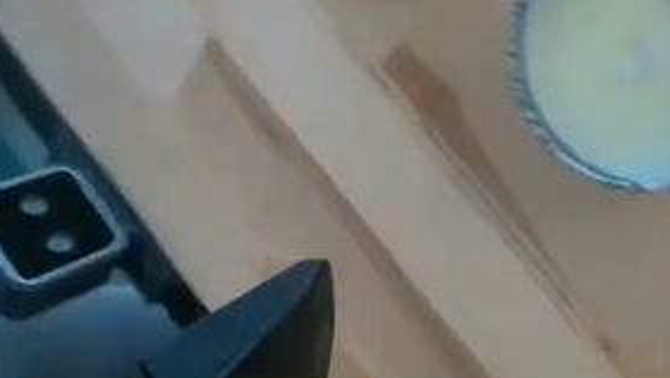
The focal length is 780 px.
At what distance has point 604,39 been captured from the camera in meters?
0.16

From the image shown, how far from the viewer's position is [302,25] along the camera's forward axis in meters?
0.25

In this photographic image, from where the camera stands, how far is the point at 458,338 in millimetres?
250

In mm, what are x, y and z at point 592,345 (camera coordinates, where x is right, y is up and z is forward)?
(75, -46, 219)

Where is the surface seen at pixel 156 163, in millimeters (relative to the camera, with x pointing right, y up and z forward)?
(-68, 10, 323)

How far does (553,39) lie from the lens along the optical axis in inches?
6.49

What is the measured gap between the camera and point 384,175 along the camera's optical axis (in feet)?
0.82

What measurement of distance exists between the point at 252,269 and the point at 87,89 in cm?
10.4

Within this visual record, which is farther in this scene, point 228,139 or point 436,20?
point 228,139

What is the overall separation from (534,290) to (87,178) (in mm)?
201

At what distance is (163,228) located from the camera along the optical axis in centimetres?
33.1

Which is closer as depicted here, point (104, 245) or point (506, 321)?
point (506, 321)

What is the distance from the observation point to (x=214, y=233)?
313 millimetres

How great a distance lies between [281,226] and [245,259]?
2.6 cm

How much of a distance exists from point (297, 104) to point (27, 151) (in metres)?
0.15

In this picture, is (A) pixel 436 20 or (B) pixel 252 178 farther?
(B) pixel 252 178

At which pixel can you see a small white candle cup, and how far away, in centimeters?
(659, 37), 15.3 centimeters

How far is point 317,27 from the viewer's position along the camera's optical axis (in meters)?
0.25
